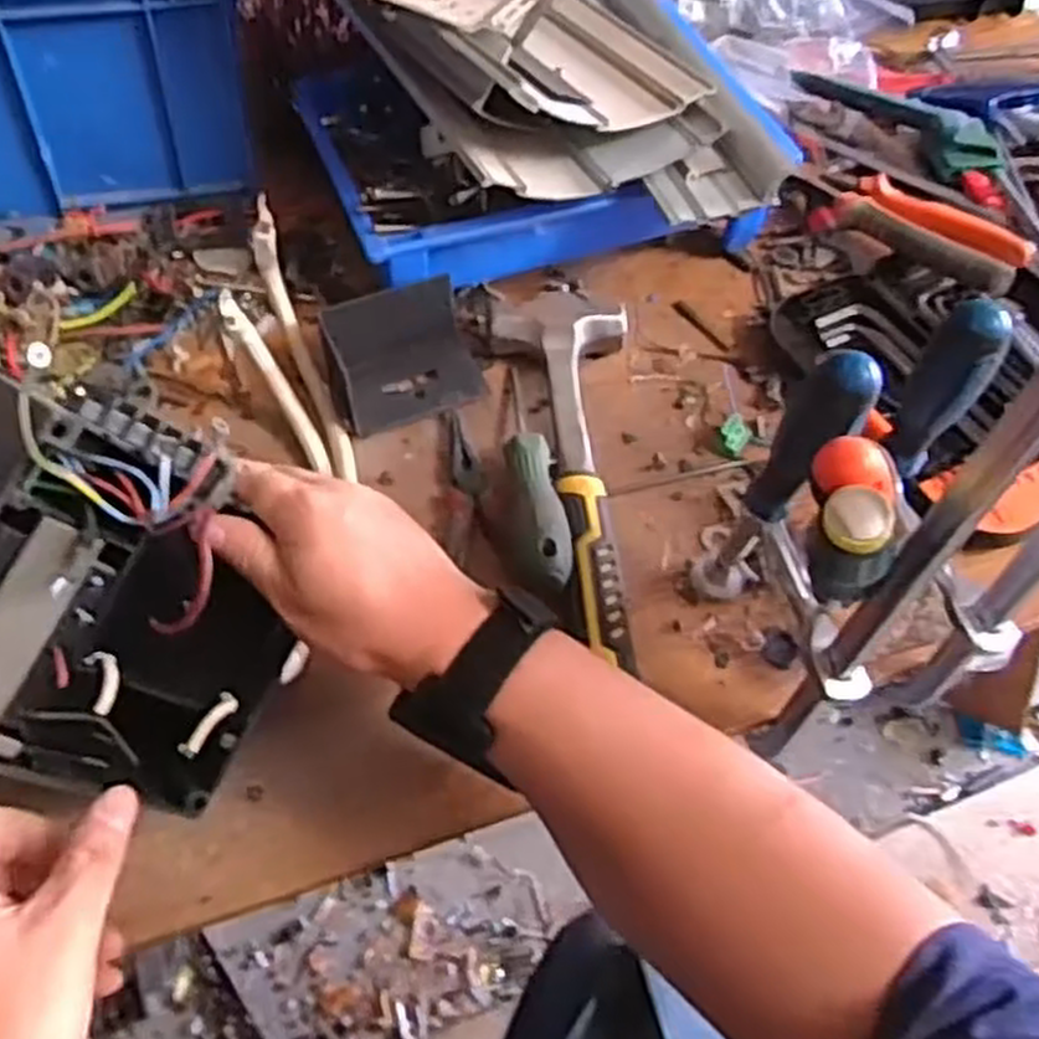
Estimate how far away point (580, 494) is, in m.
0.573
